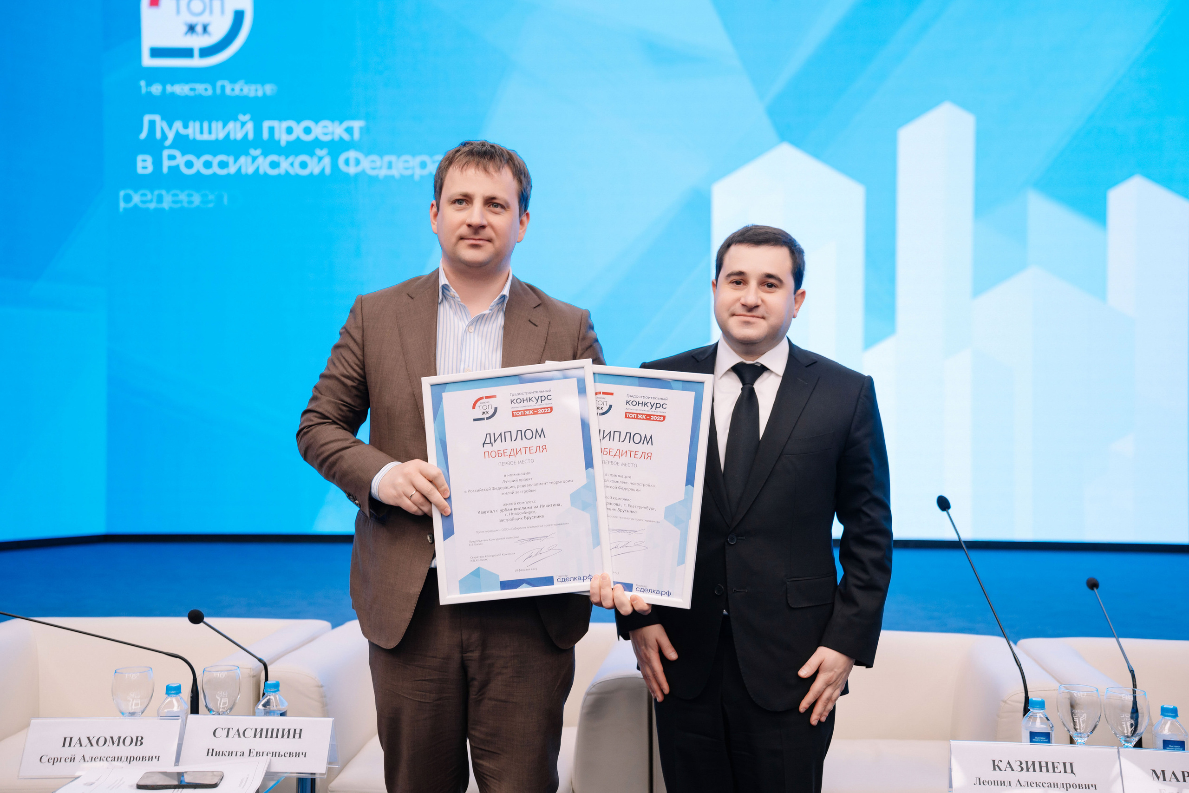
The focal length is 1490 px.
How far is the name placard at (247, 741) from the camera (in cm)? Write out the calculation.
Edge pixels: (183, 739), (329, 747)
Physical size across the view ≈ 29.3 cm
Apparent size = √((329 - 183)² + (747 - 739)²) = 146 px
Depth = focal length · physical size / apparent size = 1490 · 29.3 / 146 = 299.0 cm
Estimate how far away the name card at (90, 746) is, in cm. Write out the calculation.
Edge pixels: (24, 749), (179, 748)
Physical size across the view ≈ 31.0 cm
Apparent size = √((179 - 24)² + (749 - 748)²) = 155 px
Depth = focal length · physical size / apparent size = 1490 · 31.0 / 155 = 298.0 cm
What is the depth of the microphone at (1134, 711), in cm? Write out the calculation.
Edge pixels: (1090, 577), (1136, 725)
Physical size across the view ≈ 32.3 cm
Apparent size = √((1136 - 1090)² + (725 - 577)²) = 155 px
Depth = focal length · physical size / apparent size = 1490 · 32.3 / 155 = 310.5 cm
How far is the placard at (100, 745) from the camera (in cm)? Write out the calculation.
Edge pixels: (24, 749), (179, 749)
Physical size across the view ≈ 31.0 cm
Apparent size = 179 - 24 = 155 px
Depth = focal length · physical size / apparent size = 1490 · 31.0 / 155 = 298.0 cm
